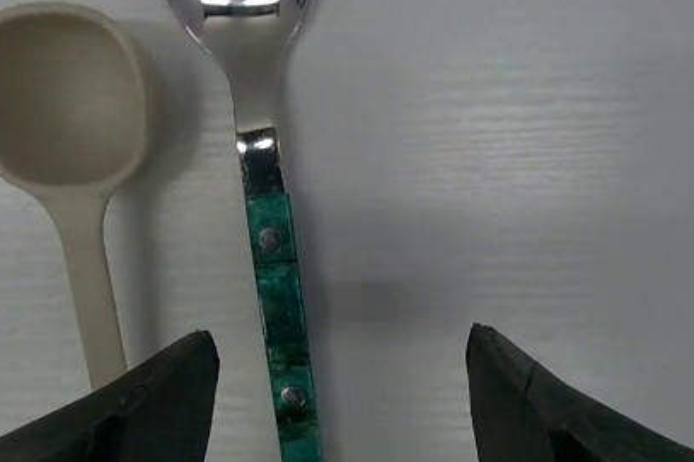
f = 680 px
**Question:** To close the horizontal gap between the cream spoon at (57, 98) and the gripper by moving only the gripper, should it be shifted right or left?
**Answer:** left

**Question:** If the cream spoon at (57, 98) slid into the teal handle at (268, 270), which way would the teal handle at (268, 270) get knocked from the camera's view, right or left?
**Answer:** right

